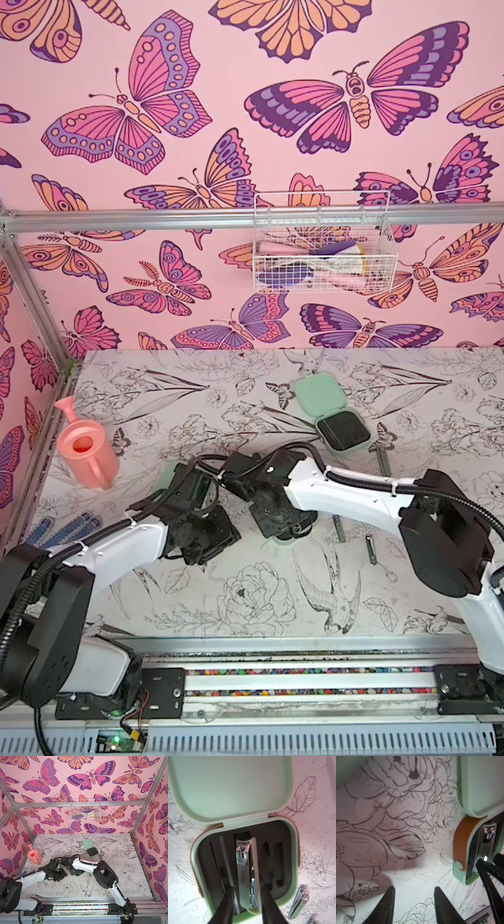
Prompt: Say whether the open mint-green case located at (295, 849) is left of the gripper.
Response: no

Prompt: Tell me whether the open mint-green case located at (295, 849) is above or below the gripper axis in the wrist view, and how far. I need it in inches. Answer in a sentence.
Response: The open mint-green case located at (295, 849) is 1.0 inches up.

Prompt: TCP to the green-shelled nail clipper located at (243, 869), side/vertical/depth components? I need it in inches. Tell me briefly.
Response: 0.2 inches left, 0.8 inches up and 0.3 inches forward, gripper frame.

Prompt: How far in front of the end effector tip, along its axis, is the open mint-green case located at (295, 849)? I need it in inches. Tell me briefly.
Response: 1.3 inches ahead.

